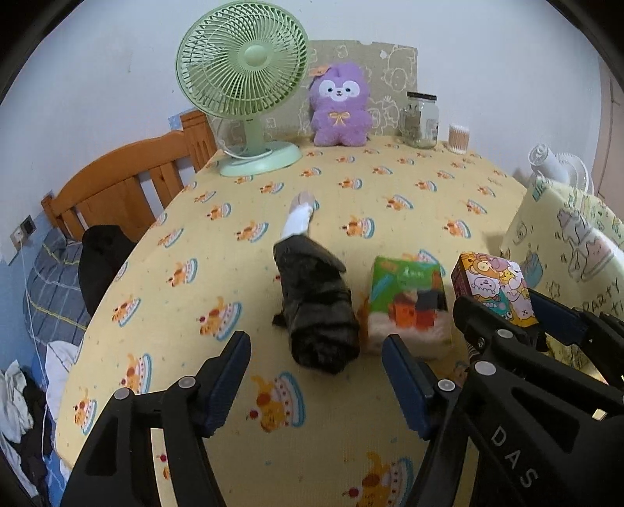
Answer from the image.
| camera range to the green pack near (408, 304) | 14 cm |
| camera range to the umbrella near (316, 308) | 14 cm |
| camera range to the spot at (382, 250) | 22 cm |
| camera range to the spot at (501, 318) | 8 cm |
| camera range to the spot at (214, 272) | 22 cm |
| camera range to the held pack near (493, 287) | 11 cm |
